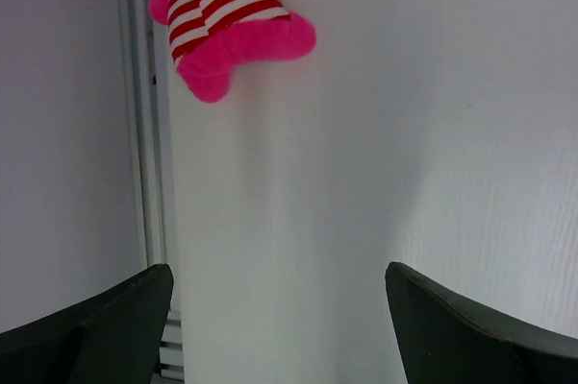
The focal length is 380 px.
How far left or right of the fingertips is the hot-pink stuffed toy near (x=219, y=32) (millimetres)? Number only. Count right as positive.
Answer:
-42
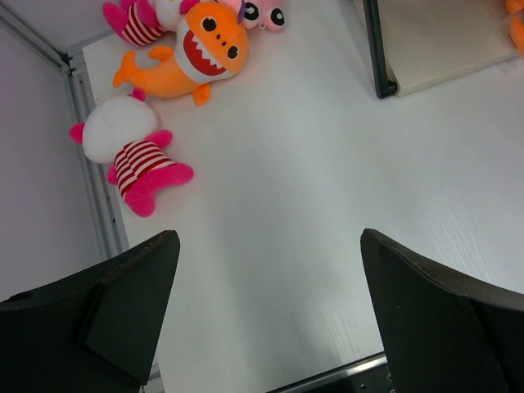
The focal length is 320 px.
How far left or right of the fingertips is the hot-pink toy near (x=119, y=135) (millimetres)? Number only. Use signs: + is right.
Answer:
-234
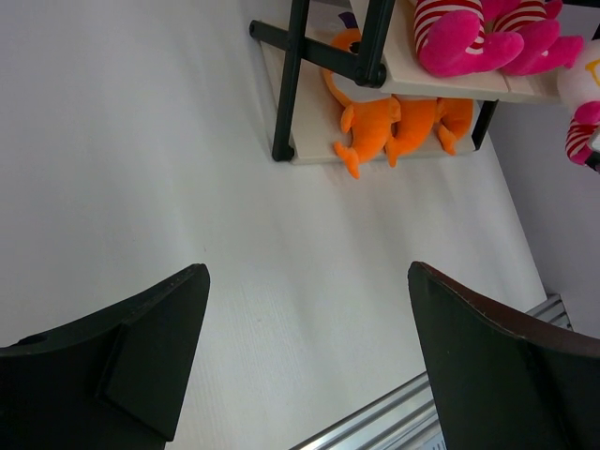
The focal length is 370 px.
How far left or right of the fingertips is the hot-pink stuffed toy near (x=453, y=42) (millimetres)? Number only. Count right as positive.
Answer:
141
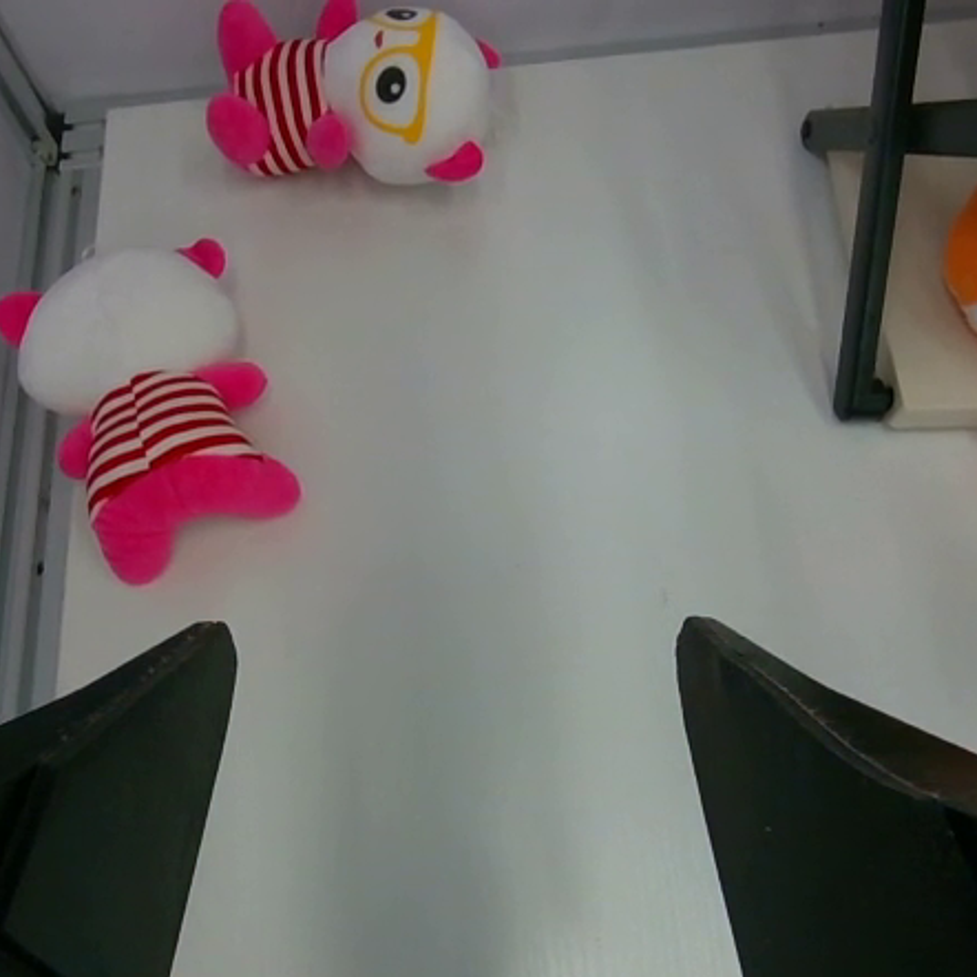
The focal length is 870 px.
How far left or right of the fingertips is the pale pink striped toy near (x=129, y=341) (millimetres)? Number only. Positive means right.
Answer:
-184
